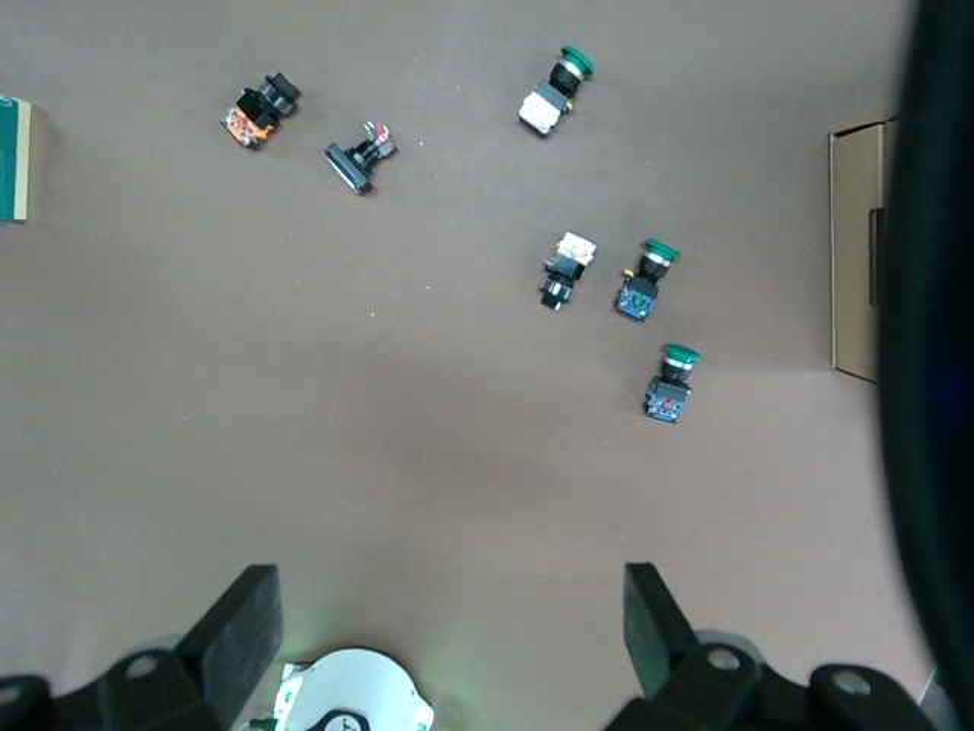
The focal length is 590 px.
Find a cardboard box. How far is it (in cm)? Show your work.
Position in the image: (860, 153)
Edge pixels: (844, 370), (863, 127)
Apparent size = sqrt((863 - 844)**2 + (370 - 127)**2) = 244 px
True size ~ 23.7 cm
Depth = focal length * true size / apparent size = 590 * 23.7 / 244 = 57.3 cm
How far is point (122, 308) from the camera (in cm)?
64.5
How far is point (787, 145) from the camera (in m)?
0.585
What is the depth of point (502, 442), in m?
0.661
